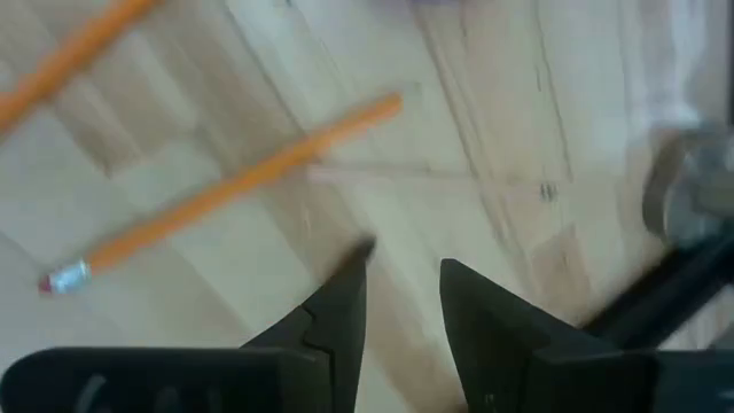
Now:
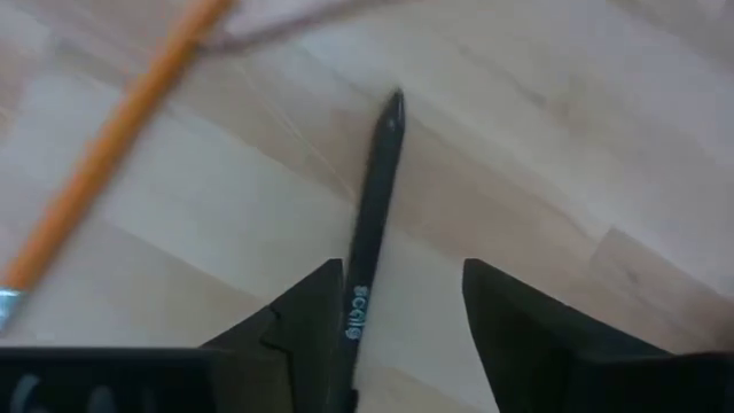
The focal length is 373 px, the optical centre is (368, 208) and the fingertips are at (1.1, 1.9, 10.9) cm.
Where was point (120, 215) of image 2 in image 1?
[183, 245]
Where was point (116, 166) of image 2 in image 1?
[195, 216]
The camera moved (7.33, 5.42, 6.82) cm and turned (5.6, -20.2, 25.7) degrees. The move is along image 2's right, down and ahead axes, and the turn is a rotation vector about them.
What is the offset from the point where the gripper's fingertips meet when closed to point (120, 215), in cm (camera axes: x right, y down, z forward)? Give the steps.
Match in image 1: (183, 245)
Lens distortion: small
With the camera's turn undone = (183, 245) rotated by (-5.6, 20.2, -25.7) degrees = (360, 320)
Parallax in x = 360 - 120 = 240 px
Pixels from centre = 360 - 368 = -8 px
Depth = (focal length * move right - pixels from centre * move ahead) / parallax = (373 * 7.33 - (-8) * 6.82) / 240 = (2734.09 - (-54.56)) / 240 = 2788.65 / 240 = 11.6 cm
Right of the camera = (x - centre x) * depth / focal length = (120 - 368) * 11.6 / 373 = -7.7 cm
Down from the camera = (y - centre y) * depth / focal length = (215 - 208) * 11.6 / 373 = 0.2 cm
From the fingertips = (right, down, depth) - fingertips = (-7.7, 0.2, 11.6) - (1.1, 1.9, 10.9) = (-8.8, -1.7, 0.7) cm
Would the fingertips close on that exact spot? no
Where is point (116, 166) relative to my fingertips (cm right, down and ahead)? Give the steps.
Match in image 1: (195, 216)
Lens distortion: small
With the camera's turn undone = (195, 216) rotated by (-5.6, 20.2, -25.7) degrees = (359, 291)
Parallax in x = 359 - 116 = 243 px
Pixels from centre = 359 - 368 = -9 px
Depth = (focal length * move right - pixels from centre * move ahead) / parallax = (373 * 7.33 - (-9) * 6.82) / 243 = (2734.09 - (-61.38)) / 243 = 2795.47 / 243 = 11.5 cm
Right of the camera = (x - centre x) * depth / focal length = (116 - 368) * 11.5 / 373 = -7.8 cm
Down from the camera = (y - centre y) * depth / focal length = (166 - 208) * 11.5 / 373 = -1.3 cm
From the fingertips = (right, down, depth) - fingertips = (-7.8, -1.3, 11.5) - (1.1, 1.9, 10.9) = (-8.9, -3.2, 0.6) cm
Would the fingertips close on that exact spot? no
